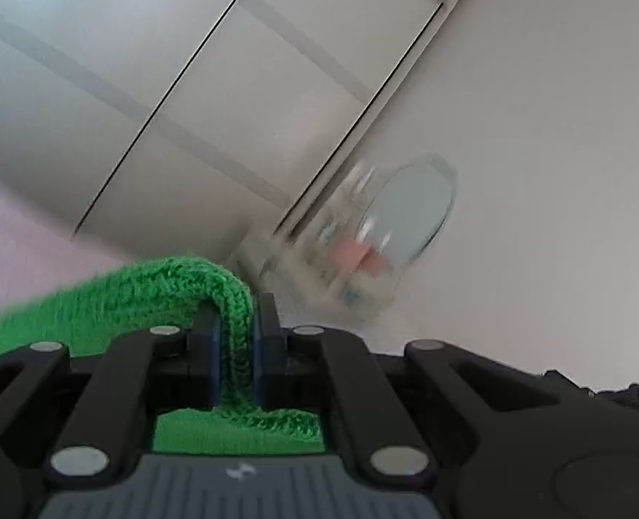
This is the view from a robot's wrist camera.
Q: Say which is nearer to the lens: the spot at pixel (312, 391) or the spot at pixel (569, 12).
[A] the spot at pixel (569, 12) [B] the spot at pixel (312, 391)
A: [B]
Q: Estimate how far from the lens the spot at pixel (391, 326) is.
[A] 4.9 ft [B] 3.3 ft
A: [A]
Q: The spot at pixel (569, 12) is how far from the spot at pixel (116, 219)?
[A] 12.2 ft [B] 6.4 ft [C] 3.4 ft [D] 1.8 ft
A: [B]
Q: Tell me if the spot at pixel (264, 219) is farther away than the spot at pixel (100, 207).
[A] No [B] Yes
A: [B]
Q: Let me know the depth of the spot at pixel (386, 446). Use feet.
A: 0.2 ft
